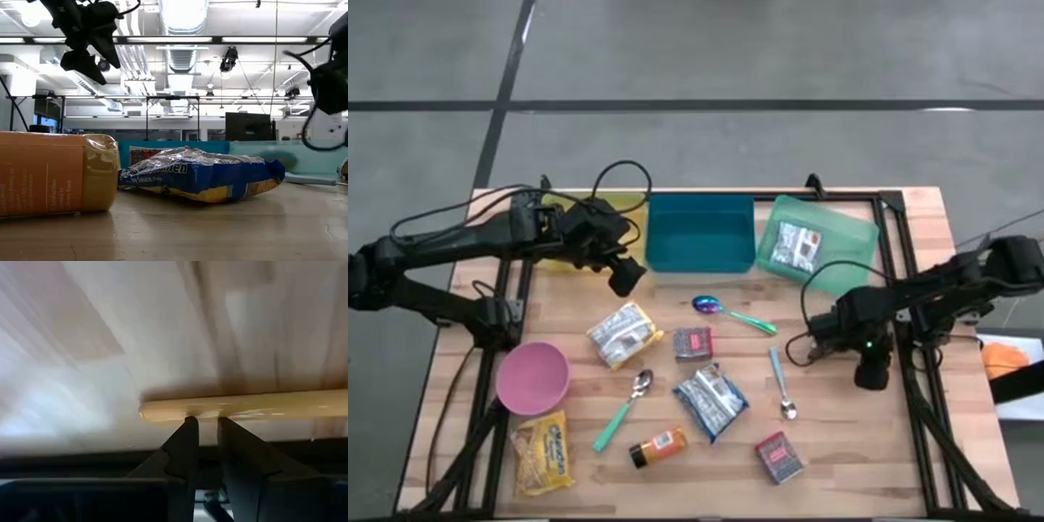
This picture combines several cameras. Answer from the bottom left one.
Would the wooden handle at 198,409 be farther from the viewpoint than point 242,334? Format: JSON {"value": true}
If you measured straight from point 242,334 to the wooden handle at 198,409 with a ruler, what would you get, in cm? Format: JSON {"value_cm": 3.8}
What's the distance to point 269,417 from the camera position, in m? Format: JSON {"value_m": 0.097}
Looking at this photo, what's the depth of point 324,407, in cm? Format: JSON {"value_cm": 8.7}
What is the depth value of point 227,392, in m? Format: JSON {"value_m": 0.103}
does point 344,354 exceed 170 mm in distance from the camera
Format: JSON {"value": false}
